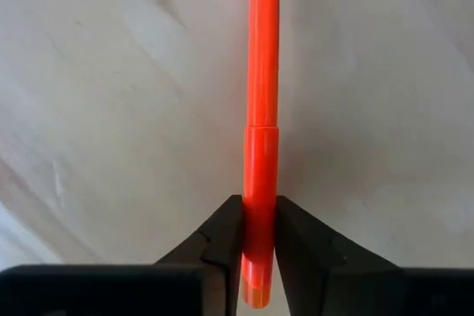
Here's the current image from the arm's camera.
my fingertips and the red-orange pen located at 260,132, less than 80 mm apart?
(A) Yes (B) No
(A)

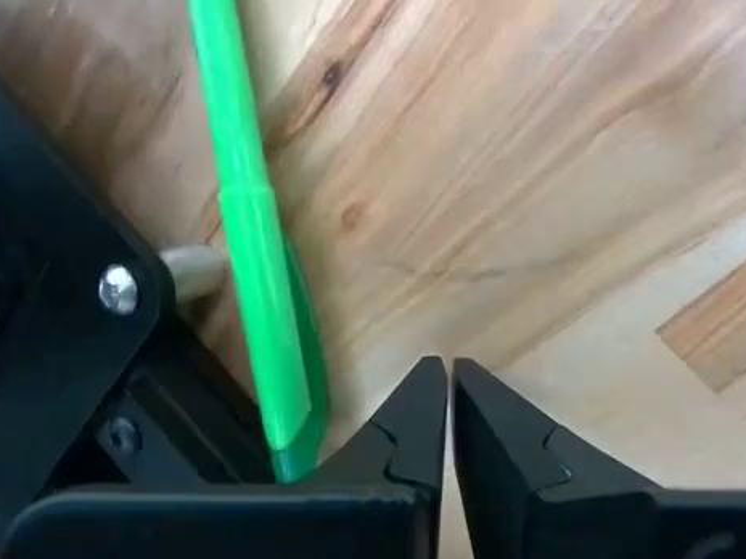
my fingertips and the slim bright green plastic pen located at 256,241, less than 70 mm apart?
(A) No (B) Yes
(B)

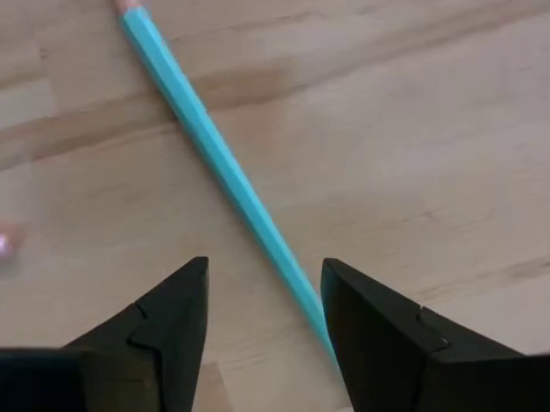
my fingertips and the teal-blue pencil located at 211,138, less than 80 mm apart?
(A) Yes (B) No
(A)

